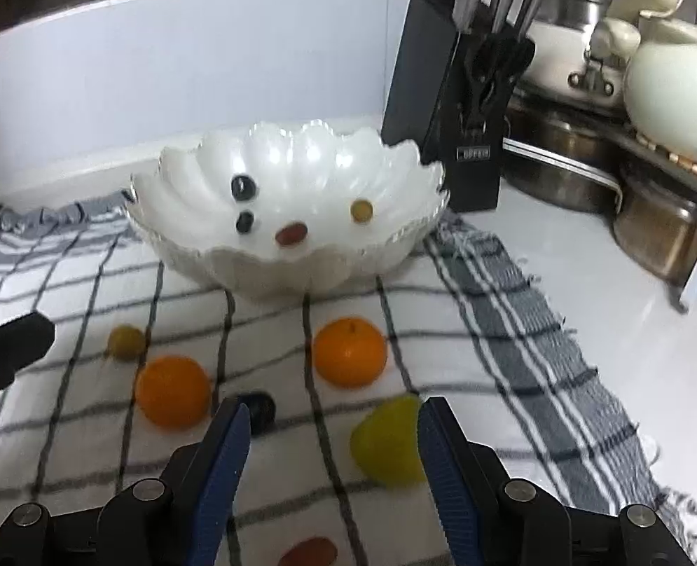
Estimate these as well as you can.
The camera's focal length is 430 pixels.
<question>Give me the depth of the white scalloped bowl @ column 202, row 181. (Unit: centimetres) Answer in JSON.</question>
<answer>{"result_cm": 43.6}</answer>
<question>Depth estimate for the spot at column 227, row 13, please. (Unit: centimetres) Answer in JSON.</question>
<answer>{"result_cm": 42.1}</answer>
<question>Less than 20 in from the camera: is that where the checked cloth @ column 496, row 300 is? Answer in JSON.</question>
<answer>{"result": true}</answer>
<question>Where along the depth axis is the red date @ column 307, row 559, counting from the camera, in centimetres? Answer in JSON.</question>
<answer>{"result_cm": 16.8}</answer>
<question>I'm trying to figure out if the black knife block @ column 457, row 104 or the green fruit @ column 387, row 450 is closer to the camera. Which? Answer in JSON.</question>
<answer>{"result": "green fruit"}</answer>
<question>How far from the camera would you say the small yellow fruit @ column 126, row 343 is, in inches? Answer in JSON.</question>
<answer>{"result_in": 10.5}</answer>
